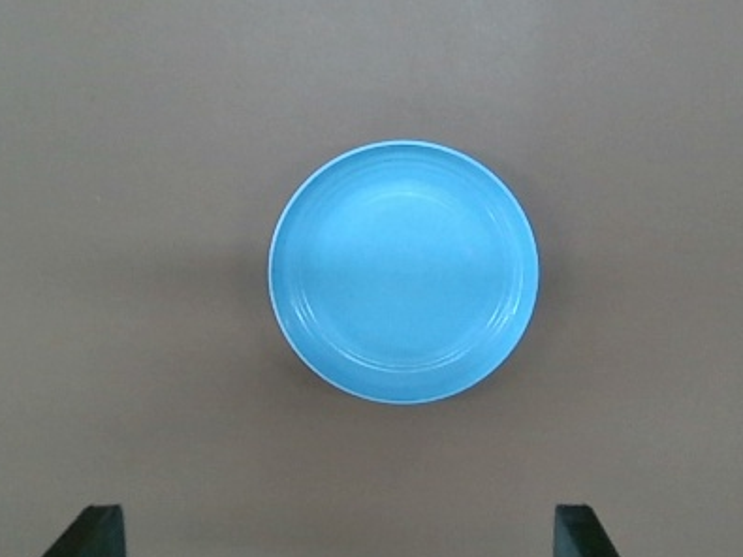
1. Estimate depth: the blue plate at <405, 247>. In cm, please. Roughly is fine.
Roughly 55 cm.
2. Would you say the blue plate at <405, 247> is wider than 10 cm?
yes
